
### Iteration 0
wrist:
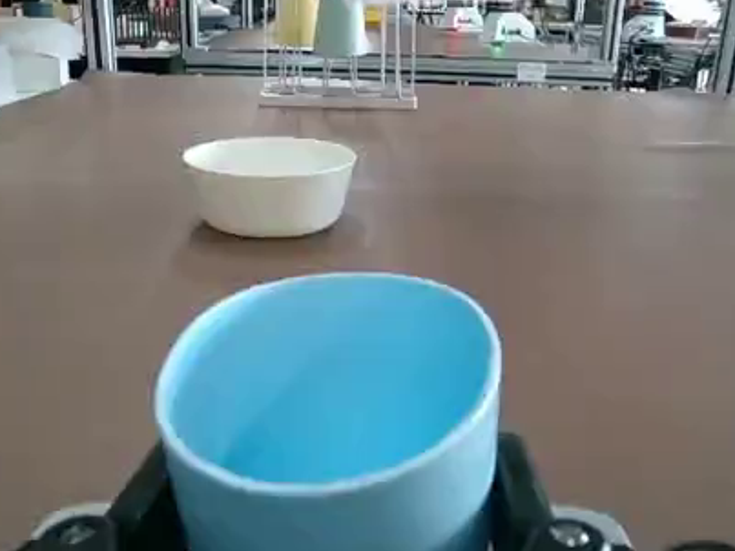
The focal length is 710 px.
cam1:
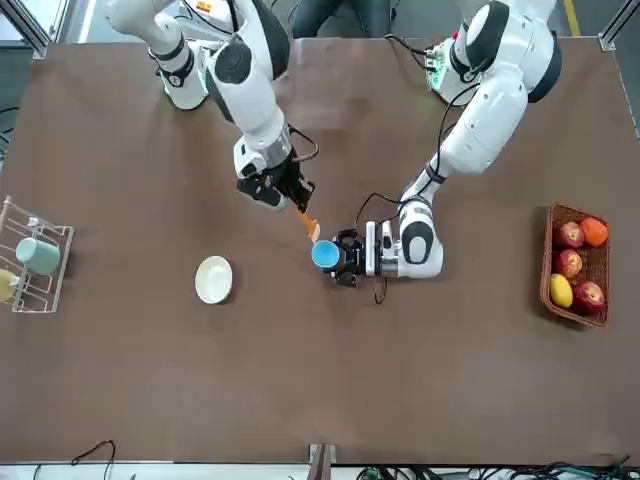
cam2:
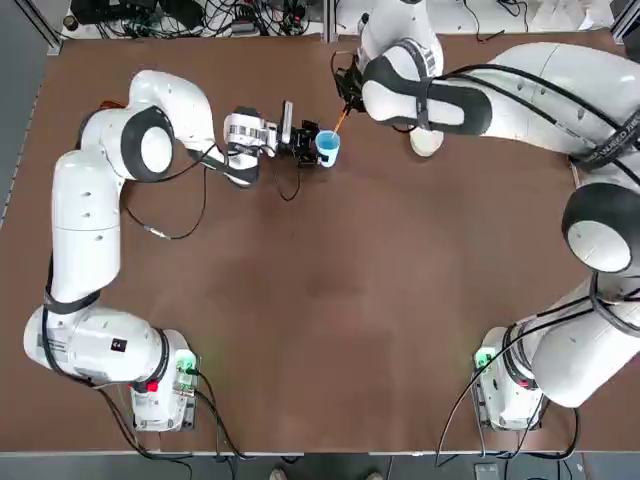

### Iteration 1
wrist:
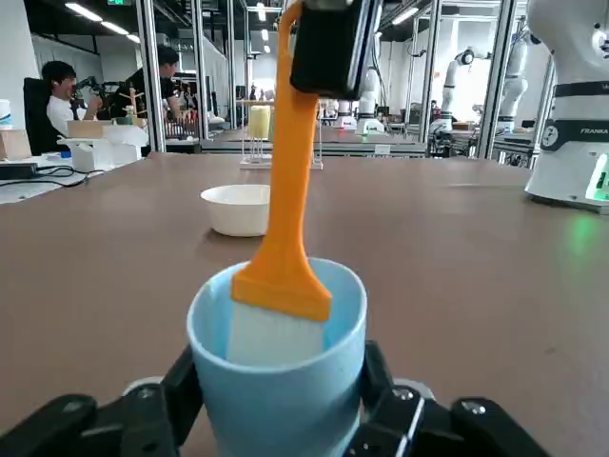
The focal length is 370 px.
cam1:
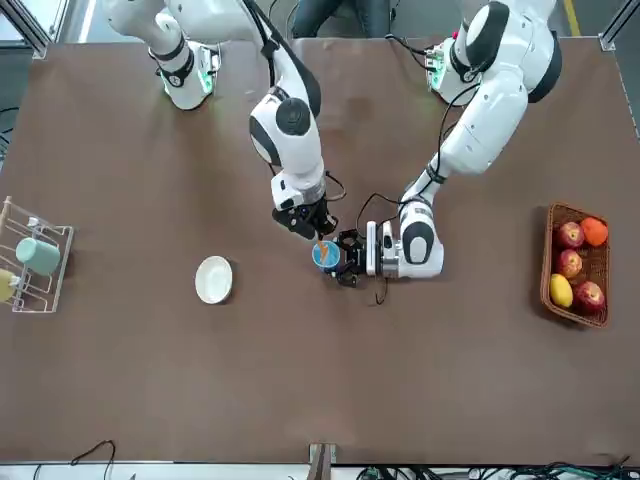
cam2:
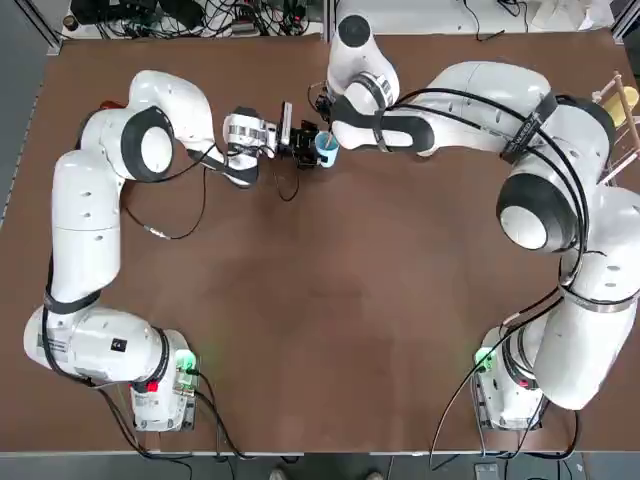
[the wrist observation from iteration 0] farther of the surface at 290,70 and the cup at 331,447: surface at 290,70
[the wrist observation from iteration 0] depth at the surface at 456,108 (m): 1.024
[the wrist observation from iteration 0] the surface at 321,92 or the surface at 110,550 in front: surface at 110,550
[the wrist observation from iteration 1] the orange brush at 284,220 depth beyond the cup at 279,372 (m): 0.021
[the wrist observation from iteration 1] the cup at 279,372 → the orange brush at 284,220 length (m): 0.048
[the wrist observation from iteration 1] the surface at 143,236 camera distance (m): 0.465
